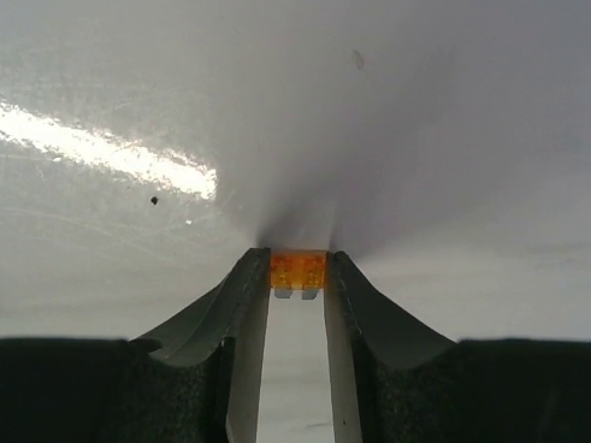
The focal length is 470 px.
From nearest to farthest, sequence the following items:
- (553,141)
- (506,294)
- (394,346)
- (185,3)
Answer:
1. (394,346)
2. (185,3)
3. (553,141)
4. (506,294)

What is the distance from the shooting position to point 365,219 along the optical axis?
0.475 ft

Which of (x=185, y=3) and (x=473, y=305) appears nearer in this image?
(x=185, y=3)

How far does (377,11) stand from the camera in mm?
107

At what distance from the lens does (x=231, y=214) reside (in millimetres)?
143

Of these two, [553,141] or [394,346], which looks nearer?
[394,346]

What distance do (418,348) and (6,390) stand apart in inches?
1.11

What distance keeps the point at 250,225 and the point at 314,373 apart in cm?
7.7

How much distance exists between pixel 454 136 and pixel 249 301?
7.1 cm

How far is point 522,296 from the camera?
0.166 metres

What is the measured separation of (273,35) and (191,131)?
3.4 cm

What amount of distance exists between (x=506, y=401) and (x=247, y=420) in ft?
0.289

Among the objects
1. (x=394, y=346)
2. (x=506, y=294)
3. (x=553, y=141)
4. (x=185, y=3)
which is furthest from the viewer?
(x=506, y=294)

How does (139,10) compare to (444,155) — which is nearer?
(139,10)

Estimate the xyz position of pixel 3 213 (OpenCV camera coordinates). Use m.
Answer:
(-0.088, -0.002, 0.143)

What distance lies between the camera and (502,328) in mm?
176

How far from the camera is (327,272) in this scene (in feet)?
0.455

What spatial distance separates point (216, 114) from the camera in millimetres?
124

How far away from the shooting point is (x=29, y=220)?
14.4cm

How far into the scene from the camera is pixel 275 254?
5.93 inches

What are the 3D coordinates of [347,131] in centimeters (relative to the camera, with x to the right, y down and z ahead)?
(1.4, -2.4, 12.6)

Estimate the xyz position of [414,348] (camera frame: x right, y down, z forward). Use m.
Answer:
(0.009, 0.009, 0.034)

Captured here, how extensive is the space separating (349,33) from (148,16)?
0.155ft
